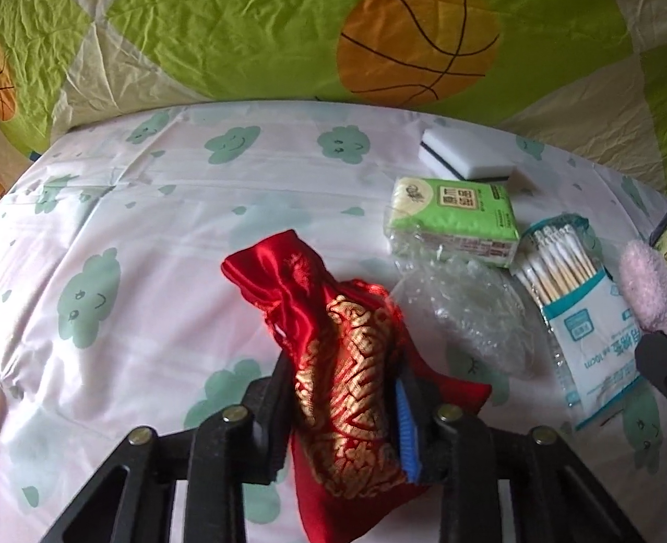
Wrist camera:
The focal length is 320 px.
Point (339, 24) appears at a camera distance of 8 in.
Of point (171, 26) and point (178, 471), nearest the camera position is point (178, 471).
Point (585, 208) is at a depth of 9 in.
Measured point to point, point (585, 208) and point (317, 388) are 12 in apart.
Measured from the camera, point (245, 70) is 10 in away.
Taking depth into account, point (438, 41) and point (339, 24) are 3 in apart.
